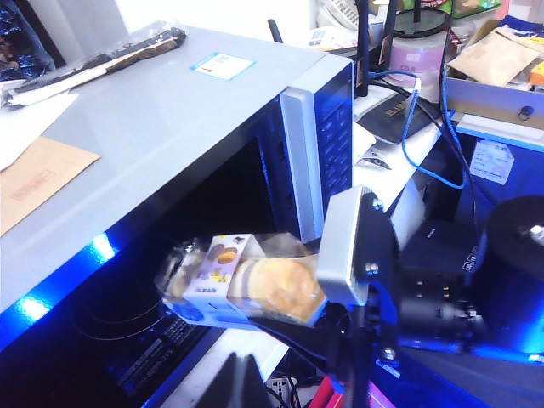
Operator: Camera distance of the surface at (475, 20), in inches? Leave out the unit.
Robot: 34.7
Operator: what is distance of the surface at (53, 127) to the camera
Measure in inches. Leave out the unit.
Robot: 14.9
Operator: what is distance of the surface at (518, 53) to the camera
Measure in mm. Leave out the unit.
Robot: 705
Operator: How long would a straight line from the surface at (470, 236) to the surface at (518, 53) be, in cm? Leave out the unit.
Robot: 37.3
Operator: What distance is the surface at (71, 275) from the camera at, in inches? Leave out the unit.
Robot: 10.6
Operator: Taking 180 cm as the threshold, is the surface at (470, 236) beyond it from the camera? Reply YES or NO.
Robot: NO.
